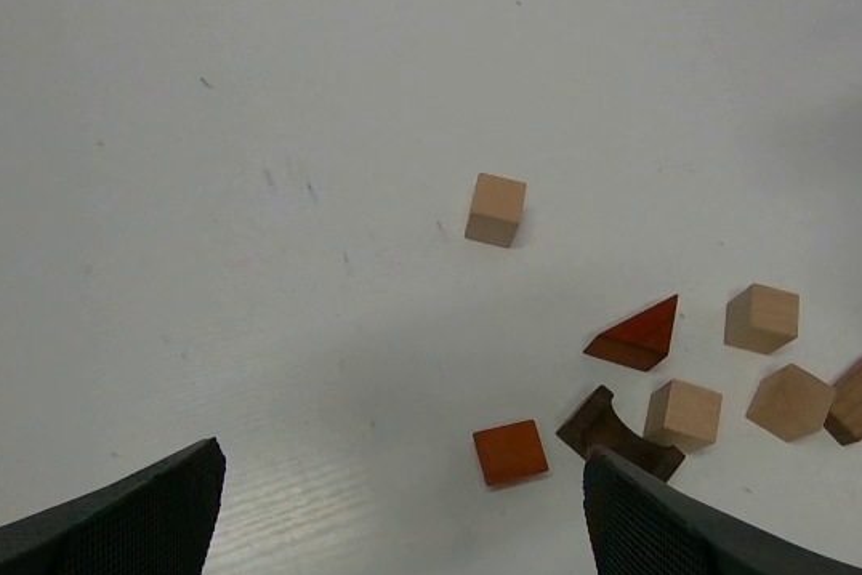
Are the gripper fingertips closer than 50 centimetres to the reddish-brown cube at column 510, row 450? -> Yep
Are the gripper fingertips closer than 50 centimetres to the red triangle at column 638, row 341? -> Yep
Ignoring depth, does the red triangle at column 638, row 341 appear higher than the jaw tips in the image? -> Yep
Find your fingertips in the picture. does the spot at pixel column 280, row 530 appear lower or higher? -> Lower
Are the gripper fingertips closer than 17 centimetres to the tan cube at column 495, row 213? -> Nope
